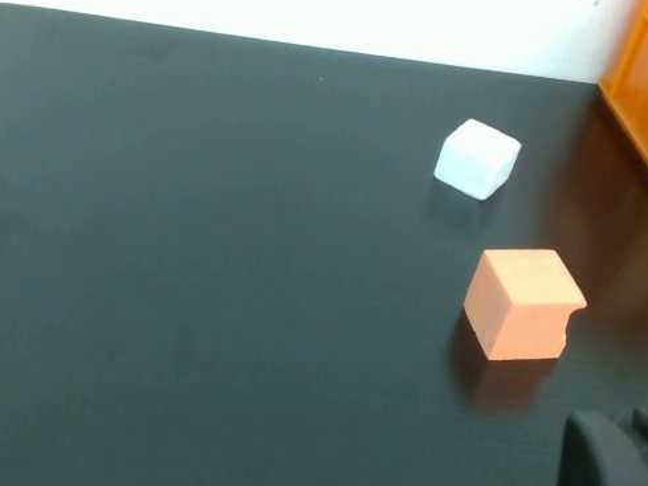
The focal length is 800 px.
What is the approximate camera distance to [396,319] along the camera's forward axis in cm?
39.6

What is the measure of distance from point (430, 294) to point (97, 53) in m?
0.306

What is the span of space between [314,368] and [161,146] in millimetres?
195

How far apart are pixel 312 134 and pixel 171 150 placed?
0.094 meters

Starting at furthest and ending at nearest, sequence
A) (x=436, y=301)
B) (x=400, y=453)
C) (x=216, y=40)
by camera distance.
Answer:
(x=216, y=40), (x=436, y=301), (x=400, y=453)

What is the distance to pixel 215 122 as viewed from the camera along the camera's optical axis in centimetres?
51.8

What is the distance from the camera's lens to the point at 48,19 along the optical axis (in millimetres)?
595

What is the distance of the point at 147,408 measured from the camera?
1.081 feet

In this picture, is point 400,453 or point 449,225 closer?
point 400,453

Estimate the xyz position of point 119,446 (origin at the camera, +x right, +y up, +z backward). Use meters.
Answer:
(-0.080, -0.080, -0.313)

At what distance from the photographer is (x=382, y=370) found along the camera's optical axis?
0.367 meters

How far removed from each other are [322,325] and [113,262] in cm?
10.9

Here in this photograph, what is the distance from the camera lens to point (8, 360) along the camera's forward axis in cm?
33.8

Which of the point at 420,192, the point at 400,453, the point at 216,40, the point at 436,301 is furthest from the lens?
the point at 216,40

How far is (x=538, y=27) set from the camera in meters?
0.629

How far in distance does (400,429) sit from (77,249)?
0.184 meters

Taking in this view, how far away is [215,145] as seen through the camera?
1.630 feet

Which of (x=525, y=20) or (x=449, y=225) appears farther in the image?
(x=525, y=20)

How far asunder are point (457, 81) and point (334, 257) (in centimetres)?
25.2

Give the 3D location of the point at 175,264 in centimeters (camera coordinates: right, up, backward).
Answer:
(-7.5, -1.1, -40.4)

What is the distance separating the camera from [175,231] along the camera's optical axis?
42.4 centimetres

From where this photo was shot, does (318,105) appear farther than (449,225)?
Yes

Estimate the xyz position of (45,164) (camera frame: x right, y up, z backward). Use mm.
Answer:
(-157, 44, -453)
